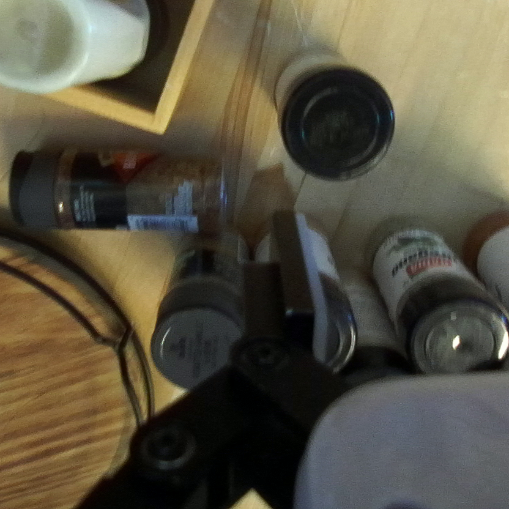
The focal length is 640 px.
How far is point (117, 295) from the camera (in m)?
0.392
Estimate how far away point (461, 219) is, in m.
0.369
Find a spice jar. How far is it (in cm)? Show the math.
Position in the image: (448, 317)
Endpoints: (394, 324), (479, 283)
Size in pixels = √((479 − 394)² + (324 − 283)²) = 94 px
Real size ≈ 4.1 cm
Distance = focal length × real size / size in pixels = 640 × 4.1 / 94 = 27.9 cm
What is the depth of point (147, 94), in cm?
30.9
